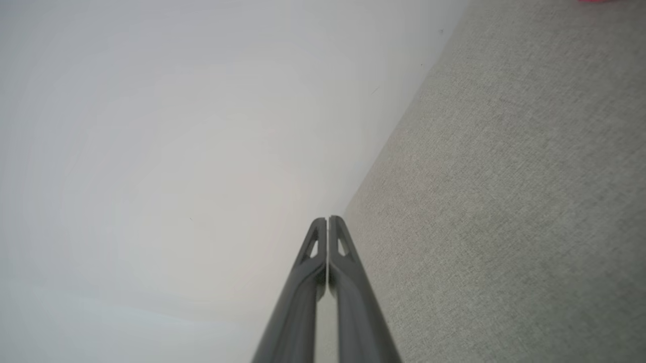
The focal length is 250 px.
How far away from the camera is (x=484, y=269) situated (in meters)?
0.167

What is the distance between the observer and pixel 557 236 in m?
0.133

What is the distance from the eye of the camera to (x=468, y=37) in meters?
0.283

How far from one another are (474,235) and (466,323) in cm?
6.0

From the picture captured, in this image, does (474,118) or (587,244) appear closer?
(587,244)

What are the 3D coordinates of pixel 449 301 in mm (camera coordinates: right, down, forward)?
(95, 91, 184)

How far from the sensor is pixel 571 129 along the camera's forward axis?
5.57 inches

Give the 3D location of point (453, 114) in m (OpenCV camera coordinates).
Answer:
(0.134, -0.067, 0.253)

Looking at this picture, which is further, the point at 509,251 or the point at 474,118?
the point at 474,118

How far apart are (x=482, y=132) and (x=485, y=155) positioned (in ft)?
0.079

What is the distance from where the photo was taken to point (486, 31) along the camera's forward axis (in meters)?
0.253

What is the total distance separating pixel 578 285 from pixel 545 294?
0.017 m

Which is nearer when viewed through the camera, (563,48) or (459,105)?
(563,48)

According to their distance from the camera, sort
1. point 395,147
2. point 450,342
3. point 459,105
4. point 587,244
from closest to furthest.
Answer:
point 587,244 < point 450,342 < point 459,105 < point 395,147

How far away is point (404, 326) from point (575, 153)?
181 mm

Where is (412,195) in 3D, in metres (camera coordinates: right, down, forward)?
(0.098, 0.017, 0.272)

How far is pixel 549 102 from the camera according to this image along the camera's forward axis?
15.9cm

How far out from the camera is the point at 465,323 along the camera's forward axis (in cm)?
16.8

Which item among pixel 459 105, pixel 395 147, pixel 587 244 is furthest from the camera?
pixel 395 147

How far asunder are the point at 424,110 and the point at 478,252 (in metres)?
0.201

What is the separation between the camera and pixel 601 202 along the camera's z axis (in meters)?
0.119

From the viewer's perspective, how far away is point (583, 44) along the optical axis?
0.485 feet

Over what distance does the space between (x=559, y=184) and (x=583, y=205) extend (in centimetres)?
1.8
